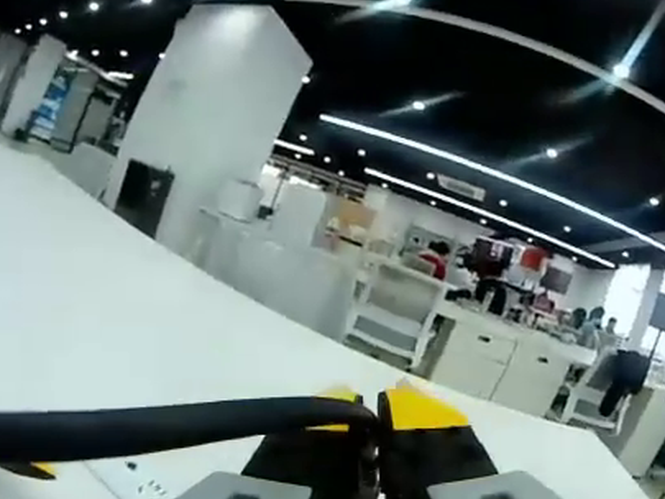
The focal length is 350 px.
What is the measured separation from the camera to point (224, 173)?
291.4 centimetres

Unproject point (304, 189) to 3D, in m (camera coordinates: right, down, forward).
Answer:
(-0.189, -0.397, 2.304)

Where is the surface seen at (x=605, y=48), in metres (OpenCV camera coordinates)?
(1.990, -1.461, 1.649)

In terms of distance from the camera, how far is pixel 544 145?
11.694 ft

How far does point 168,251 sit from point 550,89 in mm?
3396

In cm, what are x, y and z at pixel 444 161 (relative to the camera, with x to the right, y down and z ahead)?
(152.7, -120.0, 450.5)

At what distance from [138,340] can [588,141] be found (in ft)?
13.95

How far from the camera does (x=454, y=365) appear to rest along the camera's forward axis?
1928 millimetres

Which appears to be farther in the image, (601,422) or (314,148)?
(314,148)

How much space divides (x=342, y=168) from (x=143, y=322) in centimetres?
444.1

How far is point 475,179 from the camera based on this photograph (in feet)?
14.42

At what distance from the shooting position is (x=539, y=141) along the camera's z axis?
3.56 m

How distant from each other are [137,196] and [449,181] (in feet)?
12.33

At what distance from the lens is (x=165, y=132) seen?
2568mm

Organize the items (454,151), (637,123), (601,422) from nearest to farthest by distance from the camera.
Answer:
(601,422), (637,123), (454,151)

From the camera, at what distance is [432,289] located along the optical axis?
1.94 meters

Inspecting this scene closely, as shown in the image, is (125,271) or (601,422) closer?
(125,271)

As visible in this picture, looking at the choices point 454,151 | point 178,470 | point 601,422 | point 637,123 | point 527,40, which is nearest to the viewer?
point 178,470

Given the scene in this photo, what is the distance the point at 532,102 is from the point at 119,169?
162.32 inches

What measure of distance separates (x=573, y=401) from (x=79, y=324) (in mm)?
2321

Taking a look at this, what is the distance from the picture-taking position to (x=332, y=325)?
1.07 meters

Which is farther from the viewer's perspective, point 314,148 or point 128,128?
point 314,148

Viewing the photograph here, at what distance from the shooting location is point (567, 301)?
15.381 ft
